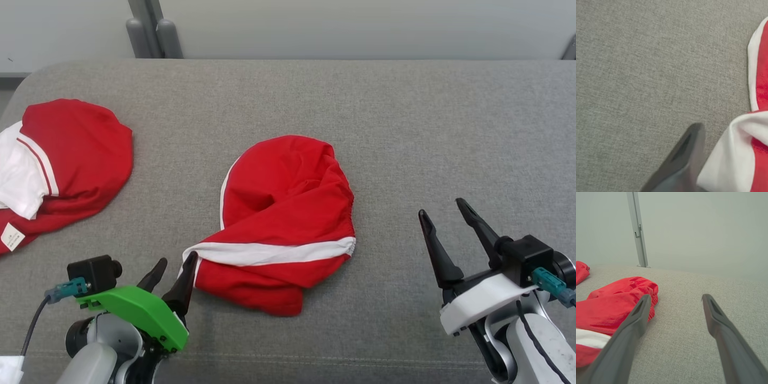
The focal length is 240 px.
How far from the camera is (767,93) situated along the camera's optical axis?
0.179m

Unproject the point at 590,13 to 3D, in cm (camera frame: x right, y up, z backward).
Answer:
(-5.5, 5.8, -19.5)

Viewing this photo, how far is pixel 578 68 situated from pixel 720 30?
0.117 meters

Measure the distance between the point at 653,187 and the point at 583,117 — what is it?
98mm

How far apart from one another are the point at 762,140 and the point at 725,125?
0.170 feet

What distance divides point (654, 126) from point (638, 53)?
56 mm

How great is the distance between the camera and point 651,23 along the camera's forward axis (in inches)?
7.93

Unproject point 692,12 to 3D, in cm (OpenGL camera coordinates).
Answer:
(1.9, 7.4, -22.1)

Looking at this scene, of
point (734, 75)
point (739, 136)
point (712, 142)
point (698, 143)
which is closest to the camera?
point (698, 143)

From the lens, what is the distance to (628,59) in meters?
0.181

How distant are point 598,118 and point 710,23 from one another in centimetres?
12.4

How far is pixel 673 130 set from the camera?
0.536 feet

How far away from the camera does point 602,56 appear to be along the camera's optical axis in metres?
0.179

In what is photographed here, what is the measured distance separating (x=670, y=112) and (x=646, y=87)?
0.077ft

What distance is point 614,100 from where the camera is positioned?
0.544ft

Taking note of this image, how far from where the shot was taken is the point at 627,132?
0.519 ft

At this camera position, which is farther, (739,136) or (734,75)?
(734,75)

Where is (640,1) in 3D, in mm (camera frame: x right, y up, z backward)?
(-23, 75, -212)

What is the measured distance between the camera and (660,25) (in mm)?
203

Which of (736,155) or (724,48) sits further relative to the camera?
(724,48)

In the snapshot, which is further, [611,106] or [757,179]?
[611,106]

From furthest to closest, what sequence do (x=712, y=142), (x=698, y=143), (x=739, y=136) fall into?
(x=712, y=142) > (x=739, y=136) > (x=698, y=143)

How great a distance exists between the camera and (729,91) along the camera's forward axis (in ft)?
0.606
